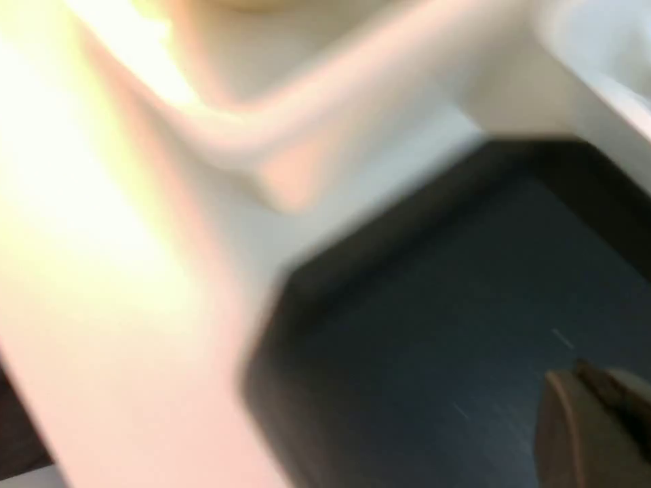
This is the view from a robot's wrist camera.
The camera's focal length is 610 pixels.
- range the spot at pixel (259, 308) to the tray at (457, 326) (centimetres): 14
- the spot at pixel (508, 175) camera range (centimetres): 44
- the spot at pixel (546, 444) / the spot at pixel (79, 456) distance (centimetres): 37
- the tray at (457, 326) distance from viewpoint (centimetres): 41
- camera proximity the spot at pixel (546, 444) vs the spot at pixel (259, 308): spot at pixel (546, 444)
- the spot at pixel (194, 99) z distance from camera (centimetres): 33
- the spot at pixel (465, 220) camera range (centimetres): 43
